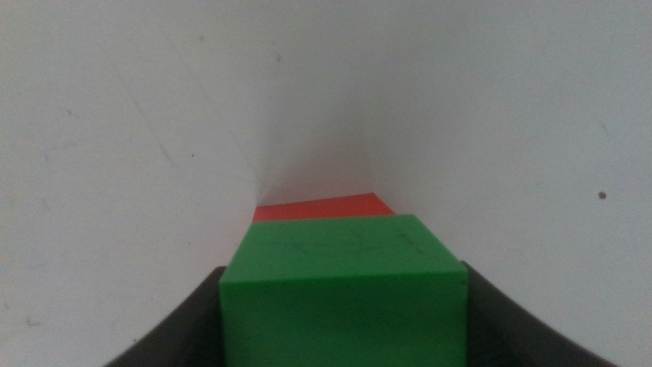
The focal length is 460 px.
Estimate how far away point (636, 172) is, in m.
0.20
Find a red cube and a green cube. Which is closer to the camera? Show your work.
Red cube: at (324, 208), depth ~ 18.5 cm
Green cube: at (345, 297), depth ~ 10.0 cm
Comparison: 10.0 < 18.5
Closer: green cube
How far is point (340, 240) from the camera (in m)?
0.13
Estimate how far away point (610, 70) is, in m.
0.20
